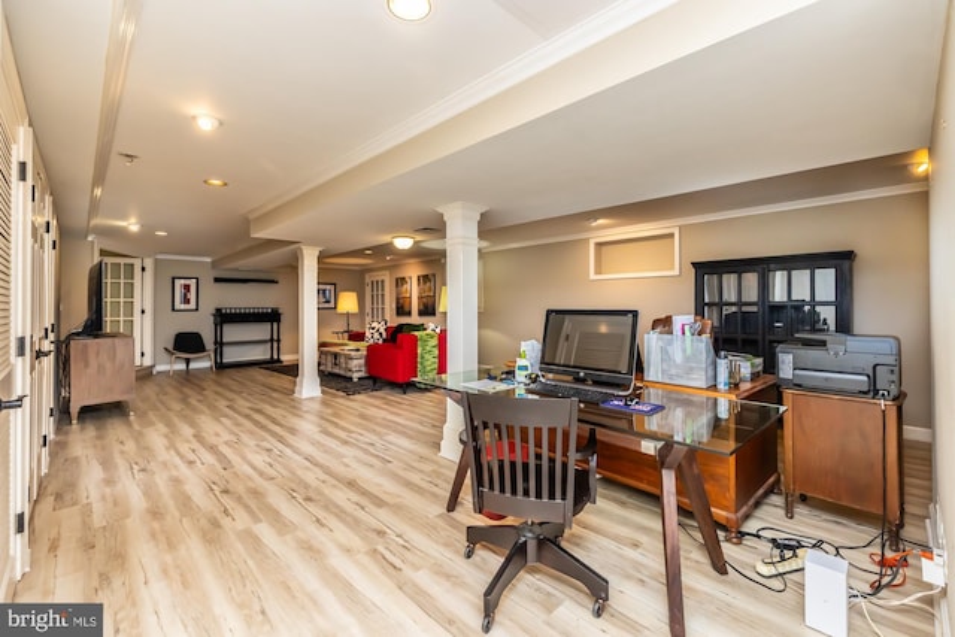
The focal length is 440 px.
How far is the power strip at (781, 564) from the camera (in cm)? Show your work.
Opposite edges: (754, 569), (806, 554)
Real span: about 23.9 cm
Span in the image = sqrt((806 - 754)^2 + (569 - 554)^2) = 54 px
Depth = focal length * real span / span in the image = 440 * 23.9 / 54 = 194.7 cm
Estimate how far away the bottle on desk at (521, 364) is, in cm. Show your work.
Opposite edges: (523, 349), (522, 383)
Real span: about 21.2 cm
Span in the image = sqrt((523 - 522)^2 + (383 - 349)^2) = 34 px
Depth = focal length * real span / span in the image = 440 * 21.2 / 34 = 274.4 cm
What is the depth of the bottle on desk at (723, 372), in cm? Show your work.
Opposite edges: (722, 353), (722, 391)
Real span: about 21.6 cm
Span in the image = 391 - 353 = 38 px
Depth = focal length * real span / span in the image = 440 * 21.6 / 38 = 250.1 cm
